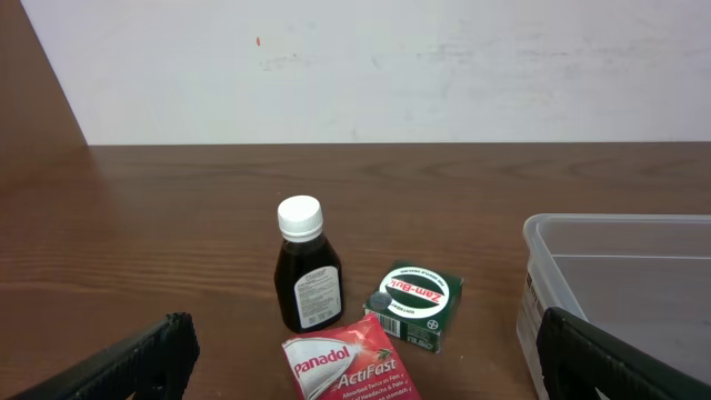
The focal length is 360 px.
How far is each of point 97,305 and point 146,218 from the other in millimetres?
143

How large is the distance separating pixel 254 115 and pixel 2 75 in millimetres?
359

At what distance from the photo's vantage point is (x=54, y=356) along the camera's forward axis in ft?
0.92

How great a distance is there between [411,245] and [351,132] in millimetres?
284

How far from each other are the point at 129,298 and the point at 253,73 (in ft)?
1.24

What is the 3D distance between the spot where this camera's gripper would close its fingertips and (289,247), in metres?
0.16

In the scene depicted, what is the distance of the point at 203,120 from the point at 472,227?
47.8 centimetres

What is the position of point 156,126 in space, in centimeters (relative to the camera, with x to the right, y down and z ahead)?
(-35.7, -13.2, 62.9)

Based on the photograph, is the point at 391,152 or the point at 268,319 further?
the point at 391,152

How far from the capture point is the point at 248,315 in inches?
12.22

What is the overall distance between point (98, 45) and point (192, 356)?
2.172 feet

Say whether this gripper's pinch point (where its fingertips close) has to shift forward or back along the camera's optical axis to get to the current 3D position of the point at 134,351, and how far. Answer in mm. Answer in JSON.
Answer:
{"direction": "back", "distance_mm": 25}

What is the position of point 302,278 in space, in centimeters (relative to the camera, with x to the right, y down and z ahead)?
(-4.0, 5.5, 25.7)

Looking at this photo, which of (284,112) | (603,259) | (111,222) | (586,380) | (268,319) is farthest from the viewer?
(284,112)

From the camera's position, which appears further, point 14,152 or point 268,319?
point 14,152

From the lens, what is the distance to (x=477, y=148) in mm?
585

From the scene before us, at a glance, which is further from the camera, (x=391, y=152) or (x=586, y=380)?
(x=391, y=152)

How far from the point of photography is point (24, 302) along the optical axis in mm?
331

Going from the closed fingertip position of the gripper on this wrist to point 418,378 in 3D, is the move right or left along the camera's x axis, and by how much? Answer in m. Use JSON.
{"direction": "right", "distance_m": 0.043}

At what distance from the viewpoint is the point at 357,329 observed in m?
0.25

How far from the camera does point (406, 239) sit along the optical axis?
392 mm

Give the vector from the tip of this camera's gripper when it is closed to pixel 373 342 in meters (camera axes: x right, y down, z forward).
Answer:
(0.011, 0.062, 0.147)

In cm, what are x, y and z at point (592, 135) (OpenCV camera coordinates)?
(37.7, -10.7, 57.8)

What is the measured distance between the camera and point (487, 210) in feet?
1.42

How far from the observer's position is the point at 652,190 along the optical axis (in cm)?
45.8

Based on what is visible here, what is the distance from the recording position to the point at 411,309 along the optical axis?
27.6 centimetres

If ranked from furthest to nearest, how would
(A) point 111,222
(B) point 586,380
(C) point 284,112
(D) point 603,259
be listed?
1. (C) point 284,112
2. (A) point 111,222
3. (D) point 603,259
4. (B) point 586,380
